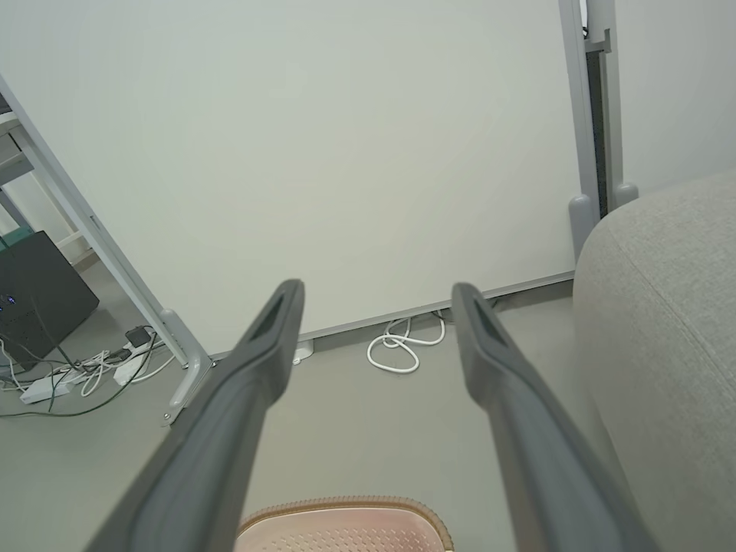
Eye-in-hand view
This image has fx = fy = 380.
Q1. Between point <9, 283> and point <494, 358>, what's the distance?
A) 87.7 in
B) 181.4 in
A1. A)

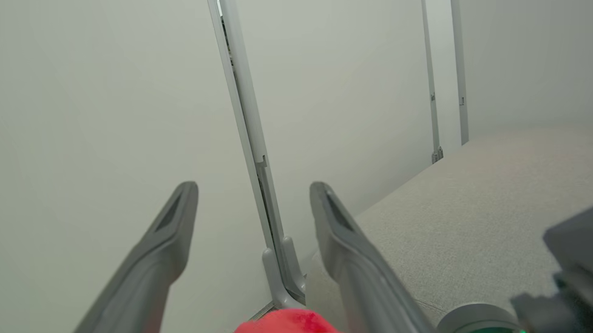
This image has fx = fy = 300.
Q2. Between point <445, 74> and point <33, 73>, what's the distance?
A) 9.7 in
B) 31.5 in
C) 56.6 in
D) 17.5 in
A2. C)

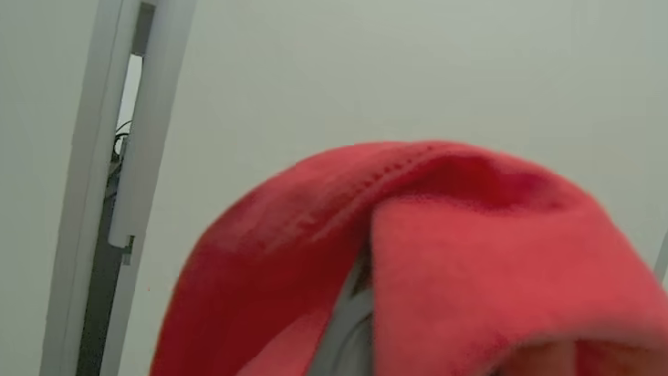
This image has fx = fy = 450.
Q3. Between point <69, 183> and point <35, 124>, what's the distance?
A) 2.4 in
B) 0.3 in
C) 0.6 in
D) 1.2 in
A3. A)

